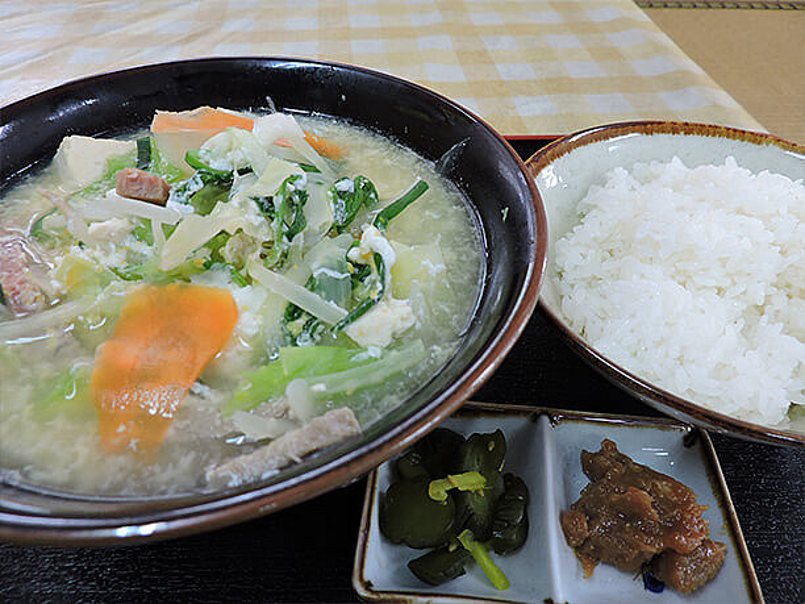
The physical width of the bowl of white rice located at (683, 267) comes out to 147 millimeters.
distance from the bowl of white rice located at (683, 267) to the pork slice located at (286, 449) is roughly 191 millimeters
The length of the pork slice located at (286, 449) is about 44 millimeters.
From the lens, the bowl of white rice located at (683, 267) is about 335 millimeters away.
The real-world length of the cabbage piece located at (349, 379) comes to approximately 44 millimeters.
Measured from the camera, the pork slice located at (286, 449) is 225 millimeters away.
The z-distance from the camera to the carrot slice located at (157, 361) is 251 millimeters.
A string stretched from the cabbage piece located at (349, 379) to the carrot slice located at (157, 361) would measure 59 millimeters.
